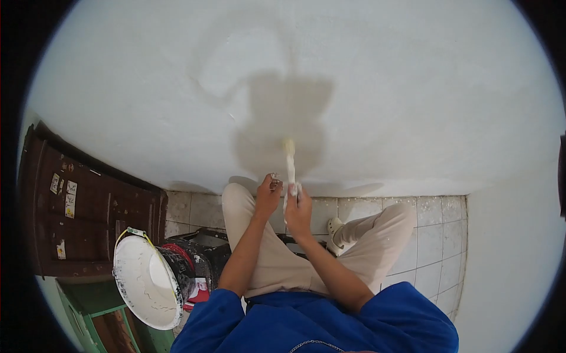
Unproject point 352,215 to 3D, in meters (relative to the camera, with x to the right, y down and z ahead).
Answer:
(0.414, 0.234, 1.019)

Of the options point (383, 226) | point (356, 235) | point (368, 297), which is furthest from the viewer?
point (356, 235)

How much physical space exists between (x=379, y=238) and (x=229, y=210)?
45.9 centimetres

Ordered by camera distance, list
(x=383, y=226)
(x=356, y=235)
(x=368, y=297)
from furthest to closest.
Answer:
1. (x=356, y=235)
2. (x=383, y=226)
3. (x=368, y=297)

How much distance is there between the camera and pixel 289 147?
0.368m

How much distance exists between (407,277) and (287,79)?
4.365ft

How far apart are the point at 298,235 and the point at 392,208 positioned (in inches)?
13.57

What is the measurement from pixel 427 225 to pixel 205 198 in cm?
157.1

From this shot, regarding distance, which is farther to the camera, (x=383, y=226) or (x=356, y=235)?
(x=356, y=235)

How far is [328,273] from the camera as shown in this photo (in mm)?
342

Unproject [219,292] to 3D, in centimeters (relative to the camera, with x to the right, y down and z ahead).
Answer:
(-14.4, 25.2, 31.9)

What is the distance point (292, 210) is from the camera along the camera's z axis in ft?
1.217

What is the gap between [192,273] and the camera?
1.660 feet

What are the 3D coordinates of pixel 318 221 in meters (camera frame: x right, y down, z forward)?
(0.206, 0.262, 1.023)

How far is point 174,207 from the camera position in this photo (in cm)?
106.0

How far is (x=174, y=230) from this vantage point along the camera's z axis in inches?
40.33

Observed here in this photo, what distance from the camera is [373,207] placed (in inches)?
40.98

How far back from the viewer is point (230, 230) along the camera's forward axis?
20.28 inches

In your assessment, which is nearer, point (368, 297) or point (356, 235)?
point (368, 297)

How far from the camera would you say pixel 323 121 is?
30.7 centimetres

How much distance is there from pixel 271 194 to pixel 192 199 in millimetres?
795

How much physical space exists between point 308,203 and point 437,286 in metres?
1.450

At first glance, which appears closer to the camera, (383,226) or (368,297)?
(368,297)
